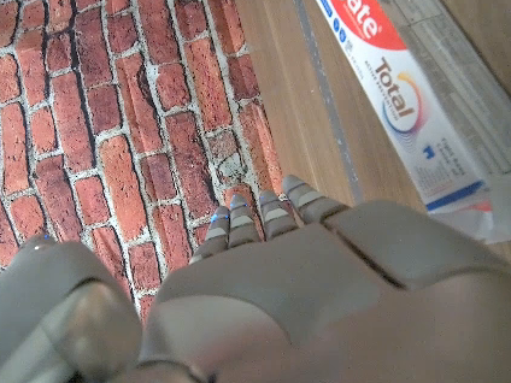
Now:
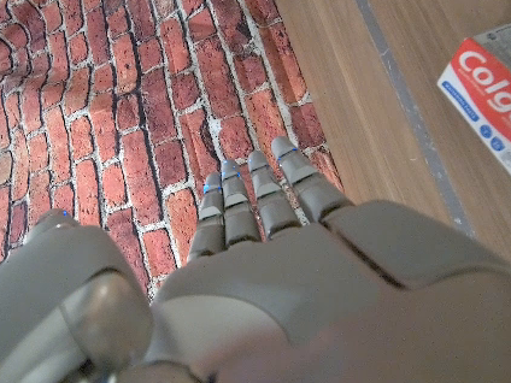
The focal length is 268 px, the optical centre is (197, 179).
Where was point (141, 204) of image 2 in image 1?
[73, 150]
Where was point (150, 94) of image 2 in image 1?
[84, 34]
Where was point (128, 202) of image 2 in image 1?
[58, 149]
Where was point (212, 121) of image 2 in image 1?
[150, 66]
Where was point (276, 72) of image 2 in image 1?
[217, 21]
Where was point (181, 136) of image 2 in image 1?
[116, 81]
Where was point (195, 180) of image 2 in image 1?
[130, 126]
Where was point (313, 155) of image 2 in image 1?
[248, 107]
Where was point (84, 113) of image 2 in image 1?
[10, 52]
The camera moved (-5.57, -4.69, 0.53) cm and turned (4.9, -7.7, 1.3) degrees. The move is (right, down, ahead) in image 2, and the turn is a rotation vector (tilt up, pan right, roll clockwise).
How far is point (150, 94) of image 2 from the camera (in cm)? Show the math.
In image 1: (84, 34)
Lens distortion: small, but non-square pixels can throw off triangulation
Depth by eye: about 59.5 cm
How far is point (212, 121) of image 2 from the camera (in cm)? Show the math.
In image 1: (150, 66)
Lens distortion: small, but non-square pixels can throw off triangulation
Depth by eye: about 54.8 cm
